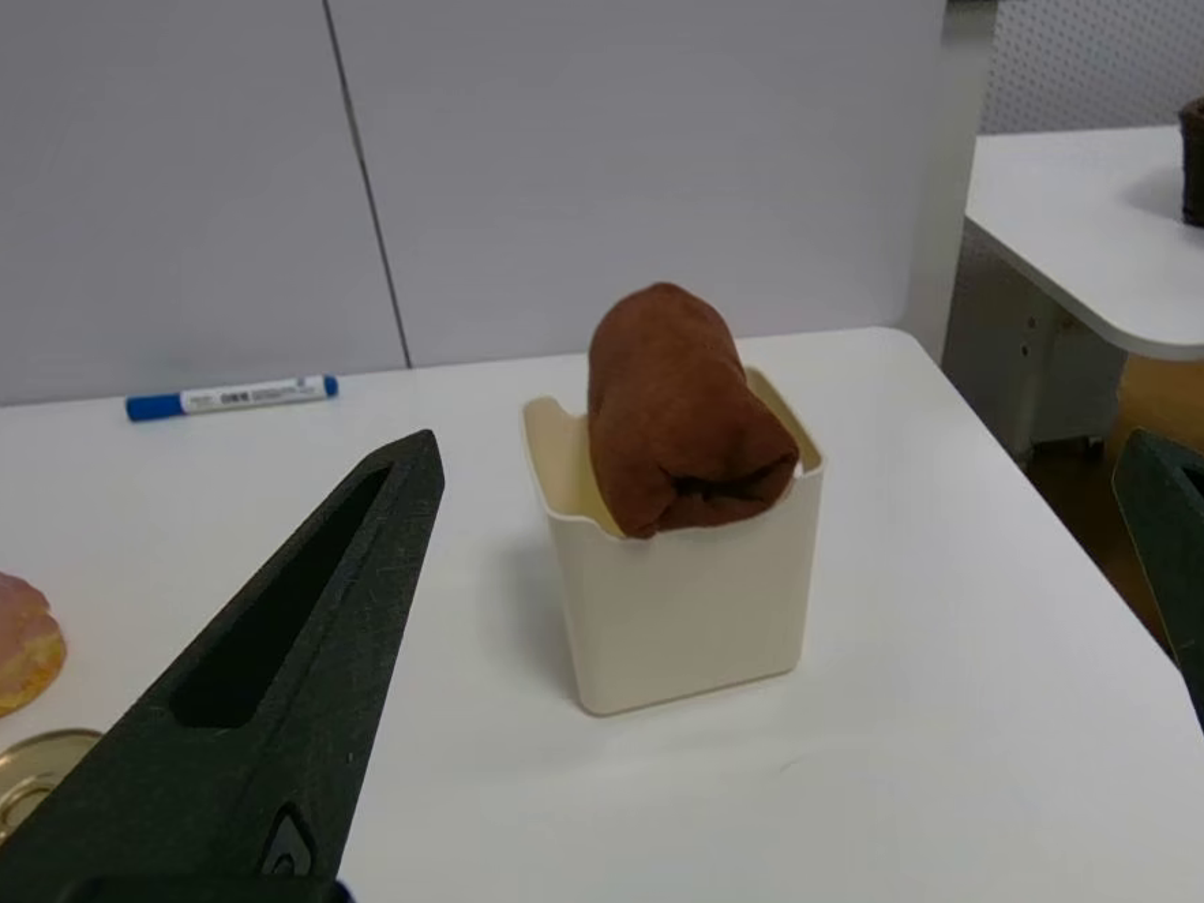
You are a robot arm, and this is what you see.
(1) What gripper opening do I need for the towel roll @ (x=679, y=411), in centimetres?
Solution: 7.0 cm.
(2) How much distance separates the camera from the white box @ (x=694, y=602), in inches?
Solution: 14.9 in.
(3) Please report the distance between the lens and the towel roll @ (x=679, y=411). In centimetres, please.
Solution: 33.0 cm.
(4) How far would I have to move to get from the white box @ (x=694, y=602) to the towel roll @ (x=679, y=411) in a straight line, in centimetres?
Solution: 9.2 cm.
